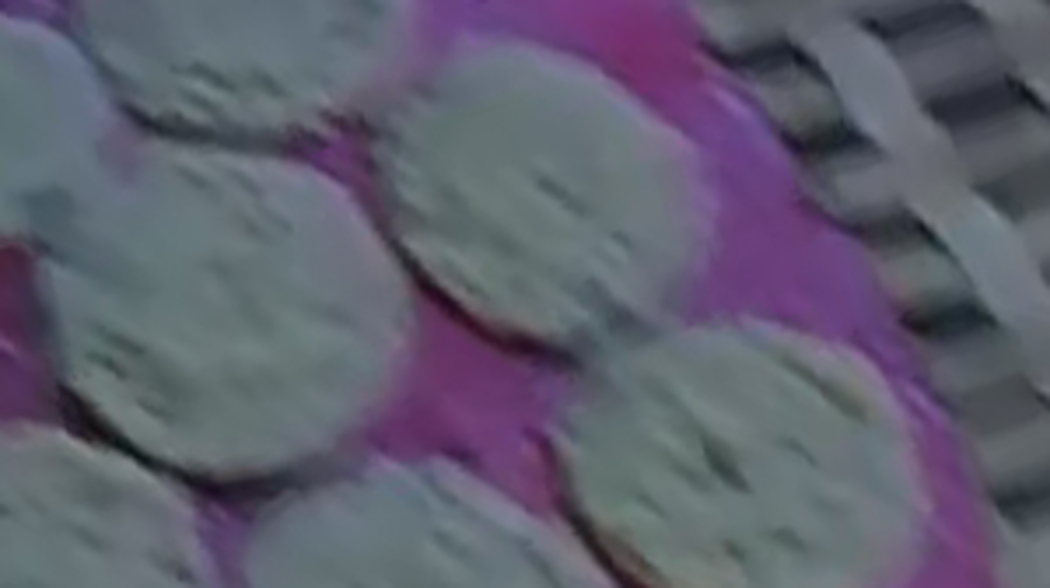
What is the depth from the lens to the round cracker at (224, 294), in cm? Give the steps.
Edge pixels: (38, 303), (416, 303)
True size across the view ≈ 8.6 cm
Size in pixels = 416 - 38 = 378 px
Focal length ≈ 2390 px
Depth = focal length · true size / size in pixels = 2390 · 8.6 / 378 = 54.4 cm
